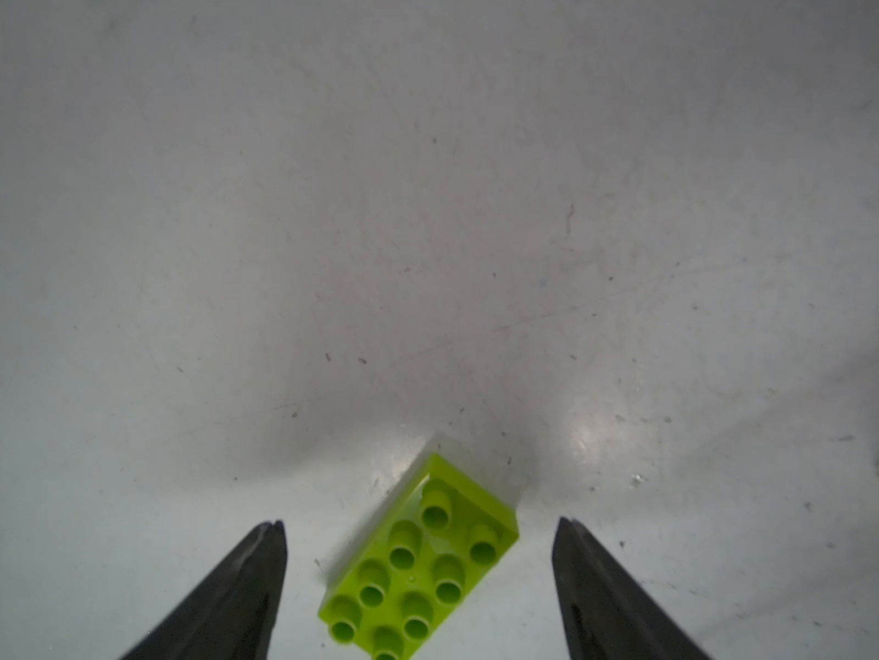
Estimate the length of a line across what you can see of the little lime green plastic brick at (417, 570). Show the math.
True size ≈ 3.1 cm
Edge pixels: (370, 535), (459, 602)
Size in pixels = √((459 − 370)² + (602 − 535)²) = 111 px
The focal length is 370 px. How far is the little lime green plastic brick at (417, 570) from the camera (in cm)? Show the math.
Depth = focal length × true size ÷ size in pixels = 370 × 3.1 ÷ 111 = 10.3 cm
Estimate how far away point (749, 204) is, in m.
0.09
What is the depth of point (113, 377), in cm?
12.0
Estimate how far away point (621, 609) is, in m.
0.07
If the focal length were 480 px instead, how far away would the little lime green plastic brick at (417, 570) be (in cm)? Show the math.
Depth = focal length × true size ÷ size in pixels = 480 × 3.1 ÷ 111 = 13.4 cm
